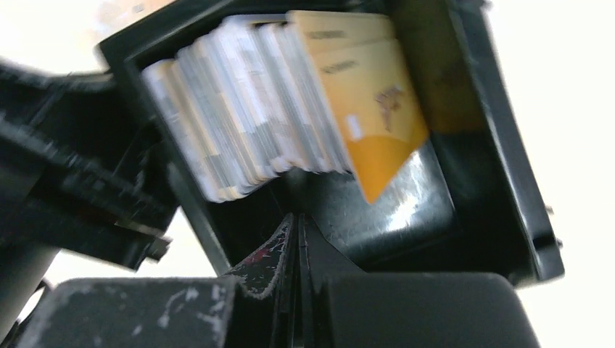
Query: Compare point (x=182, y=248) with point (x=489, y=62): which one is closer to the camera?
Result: Point (x=489, y=62)
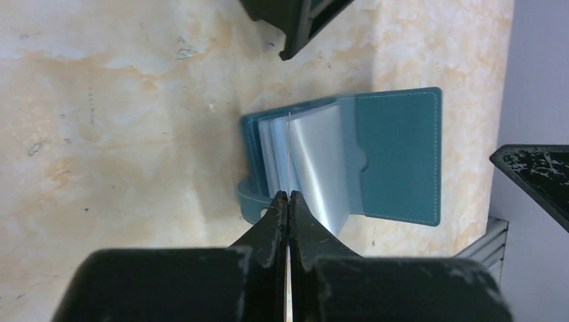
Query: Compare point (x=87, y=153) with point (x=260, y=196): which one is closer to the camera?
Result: Point (x=87, y=153)
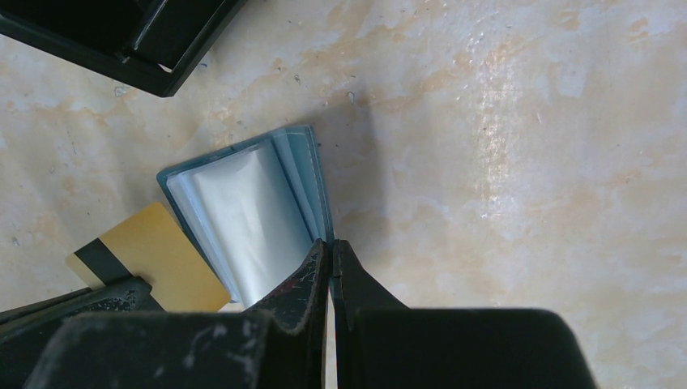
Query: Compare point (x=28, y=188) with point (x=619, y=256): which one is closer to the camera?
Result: Point (x=619, y=256)
